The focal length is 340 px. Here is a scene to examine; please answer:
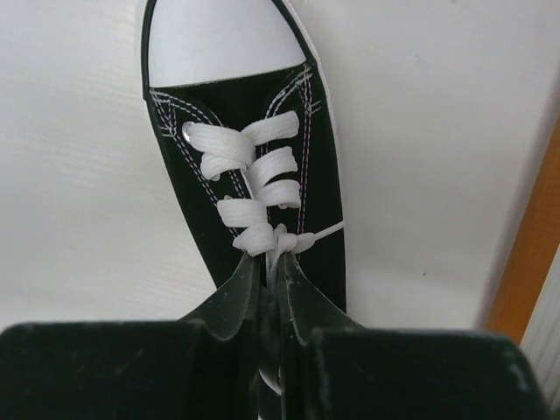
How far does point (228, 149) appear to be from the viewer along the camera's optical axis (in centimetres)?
13.7

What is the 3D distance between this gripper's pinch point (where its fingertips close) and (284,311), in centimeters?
6.3

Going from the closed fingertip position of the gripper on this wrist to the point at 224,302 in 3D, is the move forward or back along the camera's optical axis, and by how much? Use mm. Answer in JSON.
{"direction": "back", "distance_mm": 59}

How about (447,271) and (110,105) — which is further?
(447,271)

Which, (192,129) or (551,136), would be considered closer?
(192,129)

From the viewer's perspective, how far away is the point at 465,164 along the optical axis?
0.656 ft

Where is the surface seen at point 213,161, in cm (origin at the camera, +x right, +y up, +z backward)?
(-2.7, 2.1, -13.9)

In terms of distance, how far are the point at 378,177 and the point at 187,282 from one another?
0.14 meters

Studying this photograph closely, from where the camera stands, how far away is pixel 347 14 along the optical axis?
17.8cm

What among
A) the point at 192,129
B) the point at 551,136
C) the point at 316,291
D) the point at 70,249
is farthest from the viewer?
the point at 70,249

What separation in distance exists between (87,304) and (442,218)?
23.8 centimetres

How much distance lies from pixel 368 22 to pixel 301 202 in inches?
4.22

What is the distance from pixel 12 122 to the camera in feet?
0.64

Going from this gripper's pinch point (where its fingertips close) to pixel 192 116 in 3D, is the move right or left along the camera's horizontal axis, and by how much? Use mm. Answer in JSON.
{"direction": "left", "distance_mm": 32}

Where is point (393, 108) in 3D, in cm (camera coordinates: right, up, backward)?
(6.3, 5.9, -19.1)

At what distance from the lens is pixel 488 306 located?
225 mm

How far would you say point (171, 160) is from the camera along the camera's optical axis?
149 mm

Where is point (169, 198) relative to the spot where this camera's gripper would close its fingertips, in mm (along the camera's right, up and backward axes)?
(-63, 29, -59)

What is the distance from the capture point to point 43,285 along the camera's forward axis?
226mm

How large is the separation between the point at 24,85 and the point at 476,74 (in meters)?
0.25

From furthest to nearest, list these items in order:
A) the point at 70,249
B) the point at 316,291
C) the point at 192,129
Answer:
1. the point at 70,249
2. the point at 192,129
3. the point at 316,291

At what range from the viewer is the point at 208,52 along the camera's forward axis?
0.483ft

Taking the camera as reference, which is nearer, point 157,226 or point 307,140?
point 307,140

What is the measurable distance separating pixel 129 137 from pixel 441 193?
18.7 cm

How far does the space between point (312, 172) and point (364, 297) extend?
112mm

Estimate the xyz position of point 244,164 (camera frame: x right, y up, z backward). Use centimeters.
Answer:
(-1.4, 2.0, -14.0)

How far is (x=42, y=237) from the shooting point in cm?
21.6
